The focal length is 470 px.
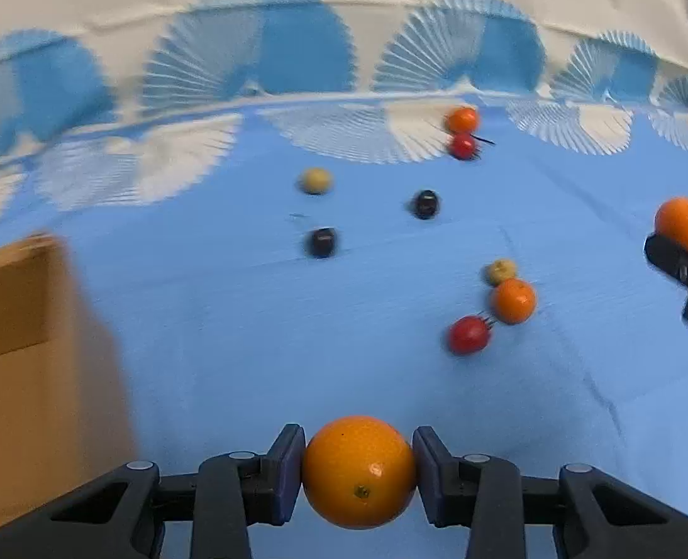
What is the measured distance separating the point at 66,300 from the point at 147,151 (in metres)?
0.324

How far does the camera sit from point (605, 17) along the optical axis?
582mm

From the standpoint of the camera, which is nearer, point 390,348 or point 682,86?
point 390,348

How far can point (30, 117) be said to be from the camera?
1.500ft

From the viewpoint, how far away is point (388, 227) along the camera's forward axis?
0.454 meters

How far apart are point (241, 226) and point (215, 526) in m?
0.394

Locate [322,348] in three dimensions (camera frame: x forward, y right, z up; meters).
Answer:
(0.369, -0.017, -0.055)

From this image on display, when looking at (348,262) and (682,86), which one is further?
(682,86)

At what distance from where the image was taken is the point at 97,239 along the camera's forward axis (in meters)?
0.430

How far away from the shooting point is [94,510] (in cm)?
7.6

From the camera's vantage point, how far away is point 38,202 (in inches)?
18.20

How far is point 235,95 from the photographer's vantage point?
544 millimetres

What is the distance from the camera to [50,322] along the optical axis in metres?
0.307

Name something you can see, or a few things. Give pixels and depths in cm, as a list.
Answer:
- orange tomato [463, 119]: 54.4 cm
- blue tablecloth [224, 344]: 36.8 cm
- red cherry tomato [467, 334]: 36.3 cm
- small orange fruit [513, 300]: 38.2 cm
- yellowish fruit [500, 270]: 41.5 cm
- round orange fruit [359, 471]: 11.2 cm

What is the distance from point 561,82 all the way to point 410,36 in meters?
0.277

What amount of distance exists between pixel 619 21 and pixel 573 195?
1.262 feet

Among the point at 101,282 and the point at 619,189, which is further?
the point at 619,189

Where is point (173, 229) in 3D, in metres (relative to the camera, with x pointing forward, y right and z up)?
(0.439, -0.167, 0.051)
